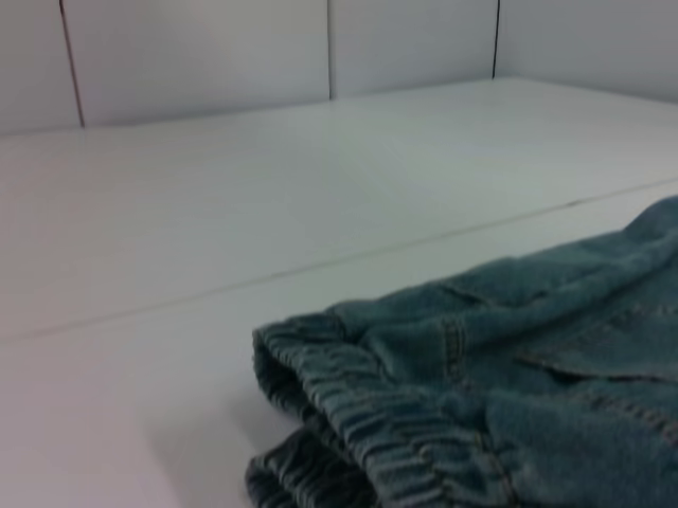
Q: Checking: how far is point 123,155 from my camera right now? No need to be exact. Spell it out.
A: Thirty inches.
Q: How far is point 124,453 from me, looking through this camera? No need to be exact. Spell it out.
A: Eleven inches.
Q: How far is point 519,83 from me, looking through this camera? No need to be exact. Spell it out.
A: Forty-six inches.
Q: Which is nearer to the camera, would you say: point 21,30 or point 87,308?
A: Point 87,308.
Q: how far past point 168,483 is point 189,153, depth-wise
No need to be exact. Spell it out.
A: Twenty inches.
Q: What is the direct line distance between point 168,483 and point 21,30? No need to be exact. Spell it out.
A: Twenty-nine inches.
